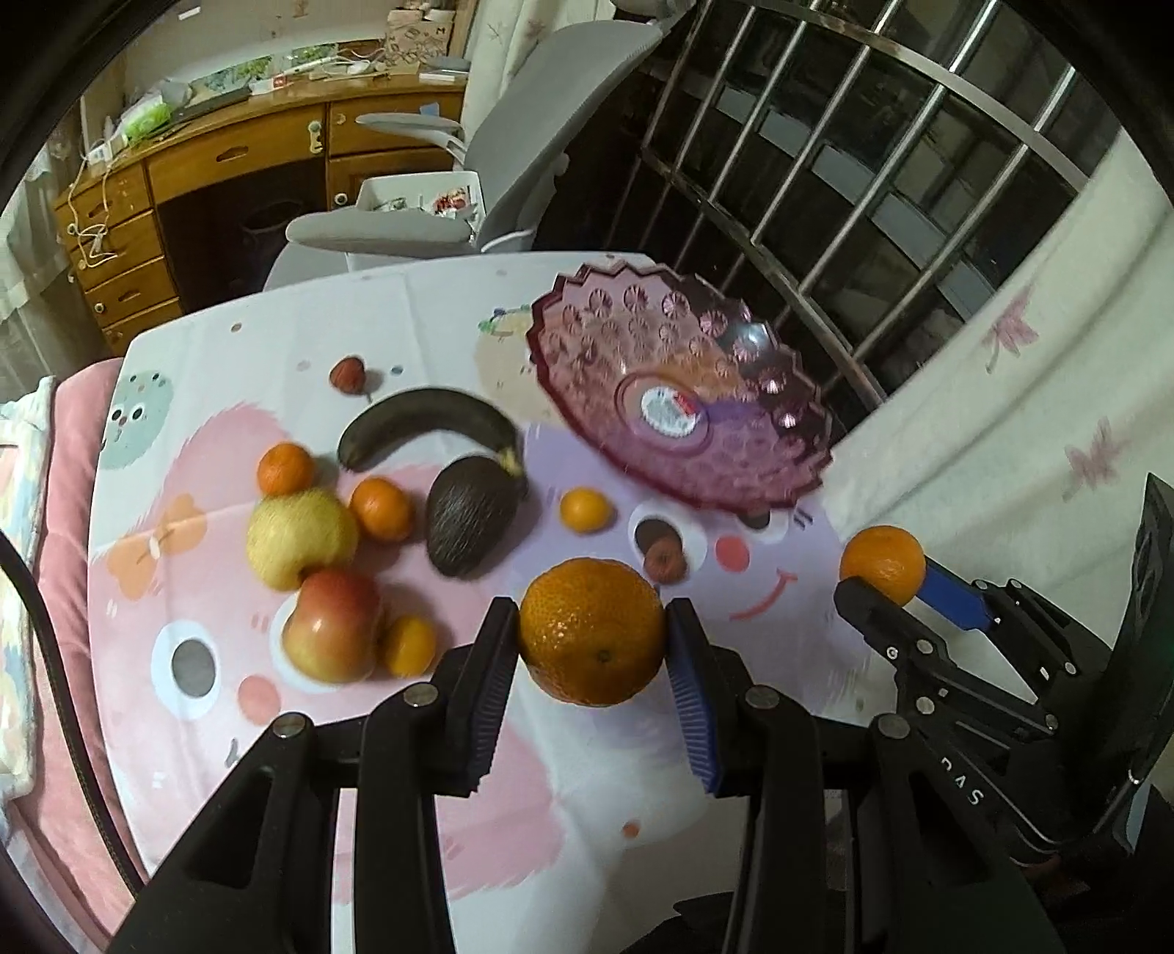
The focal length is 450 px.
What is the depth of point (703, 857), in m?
0.23
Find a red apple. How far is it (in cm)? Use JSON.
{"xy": [328, 637], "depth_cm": 19.4}
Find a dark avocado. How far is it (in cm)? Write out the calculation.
Location: (475, 494)
Opposite edges: (438, 571), (493, 459)
Apparent size = √((493 − 438)² + (571 − 459)²) = 125 px
Physical size ≈ 7.7 cm
Depth = focal length × physical size / apparent size = 450 × 7.7 / 125 = 27.7 cm
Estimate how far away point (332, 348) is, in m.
0.34
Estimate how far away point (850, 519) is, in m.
0.38
